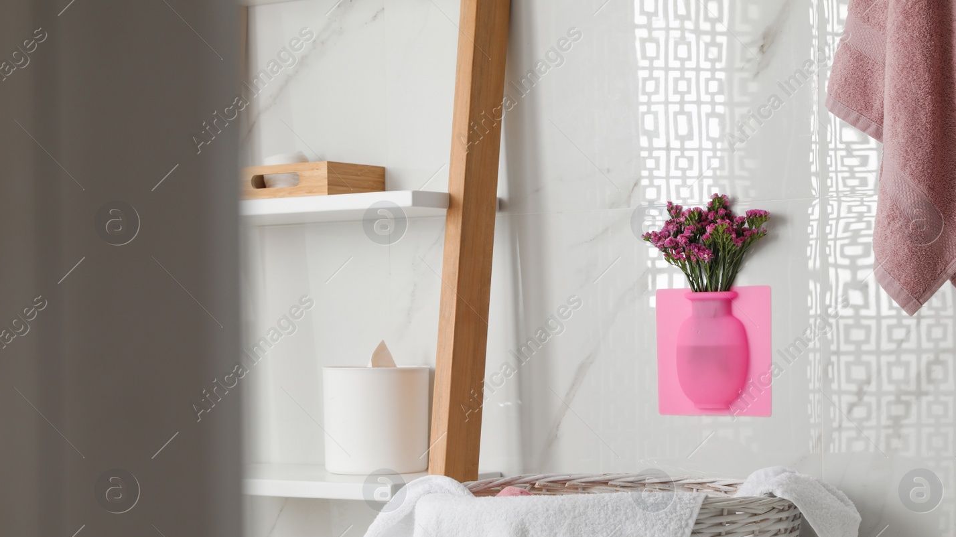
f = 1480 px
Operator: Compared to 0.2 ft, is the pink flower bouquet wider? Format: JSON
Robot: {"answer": true}
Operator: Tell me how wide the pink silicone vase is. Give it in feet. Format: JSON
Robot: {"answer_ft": 0.3}
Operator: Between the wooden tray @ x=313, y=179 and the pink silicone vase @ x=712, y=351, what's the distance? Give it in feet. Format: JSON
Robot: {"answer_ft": 1.7}
